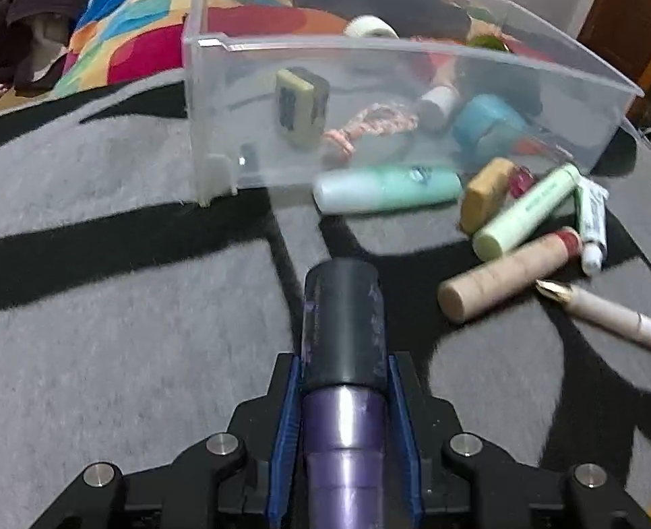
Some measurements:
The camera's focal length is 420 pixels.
The z-distance from the camera to the surface at (265, 526) is 6.7 centimeters.
The z-distance from the camera to the surface at (418, 149) is 19.1 centimeters.
The z-distance from the camera to the surface at (399, 316) is 14.9 centimeters.
The z-distance from the camera to the surface at (482, 220) is 17.7 centimeters.
The z-distance from the camera to the surface at (269, 89) is 14.7 centimeters.
The z-distance from the camera to the surface at (568, 219) is 20.0 centimeters.
The camera's distance to the surface at (457, 308) comes out to 14.3 centimeters.
The real-world distance between the surface at (568, 219) and the surface at (265, 526) is approximately 21.1 centimeters.
